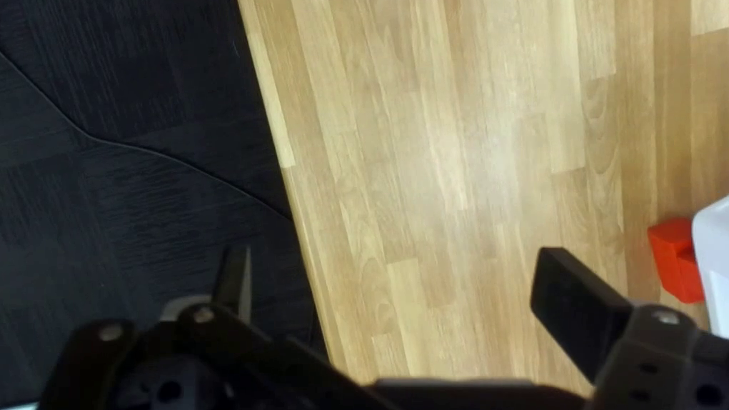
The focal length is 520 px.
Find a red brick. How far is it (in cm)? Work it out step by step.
Location: (674, 256)
Endpoints: (668, 218), (682, 302)
Size in pixels = √((682 - 668)² + (302 - 218)²) = 85 px
Real size ≈ 6.7 cm
Depth = focal length × real size / size in pixels = 520 × 6.7 / 85 = 41.0 cm
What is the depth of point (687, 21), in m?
0.38
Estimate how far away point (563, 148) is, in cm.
40.8
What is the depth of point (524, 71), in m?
0.39
